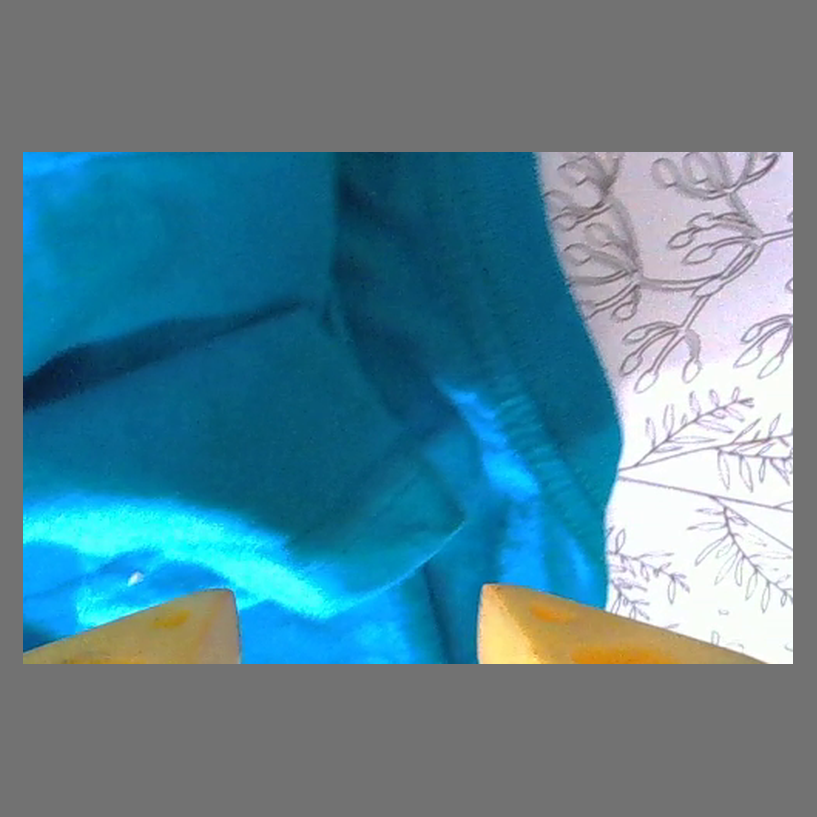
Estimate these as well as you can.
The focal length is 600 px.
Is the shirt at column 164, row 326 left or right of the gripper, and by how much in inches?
1.3 in to the left

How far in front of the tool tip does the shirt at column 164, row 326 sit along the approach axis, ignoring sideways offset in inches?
1.2 in

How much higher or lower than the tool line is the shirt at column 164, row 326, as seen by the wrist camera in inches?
1.5 in up

